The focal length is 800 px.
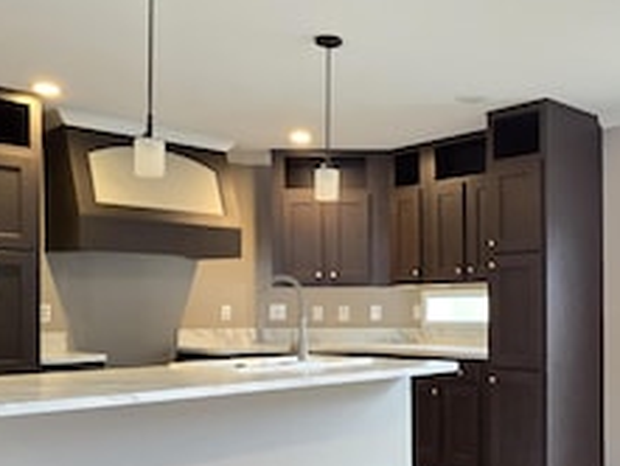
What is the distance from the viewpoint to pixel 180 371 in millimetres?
3495

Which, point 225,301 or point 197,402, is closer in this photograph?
point 197,402

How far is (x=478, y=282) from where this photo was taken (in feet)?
17.7

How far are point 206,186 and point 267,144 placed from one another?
580 mm

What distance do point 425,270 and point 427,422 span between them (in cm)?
110

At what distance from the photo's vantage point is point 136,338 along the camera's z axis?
594 cm

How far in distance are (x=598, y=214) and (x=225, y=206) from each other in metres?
2.70

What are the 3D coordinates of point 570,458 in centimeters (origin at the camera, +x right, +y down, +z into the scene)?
(158, 137, 454)

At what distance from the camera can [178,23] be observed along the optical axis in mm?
3740

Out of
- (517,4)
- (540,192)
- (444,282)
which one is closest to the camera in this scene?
(517,4)

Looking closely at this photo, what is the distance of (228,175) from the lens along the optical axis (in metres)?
6.46

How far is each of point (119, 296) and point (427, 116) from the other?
8.11ft

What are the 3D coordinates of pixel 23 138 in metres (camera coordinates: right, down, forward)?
(-1.55, -0.50, 5.04)

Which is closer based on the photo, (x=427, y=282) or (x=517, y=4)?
(x=517, y=4)

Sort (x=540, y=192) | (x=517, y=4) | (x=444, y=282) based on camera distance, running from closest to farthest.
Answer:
1. (x=517, y=4)
2. (x=540, y=192)
3. (x=444, y=282)

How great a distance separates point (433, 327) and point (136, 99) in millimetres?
2669

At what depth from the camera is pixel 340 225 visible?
244 inches

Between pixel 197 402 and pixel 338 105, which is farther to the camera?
pixel 338 105

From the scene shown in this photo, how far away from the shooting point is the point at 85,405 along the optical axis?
2692 mm

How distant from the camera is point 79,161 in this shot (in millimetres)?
5490

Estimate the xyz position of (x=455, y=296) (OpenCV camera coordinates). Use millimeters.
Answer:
(1128, 483, 5993)

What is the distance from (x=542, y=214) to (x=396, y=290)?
77.0 inches

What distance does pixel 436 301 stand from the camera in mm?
6147
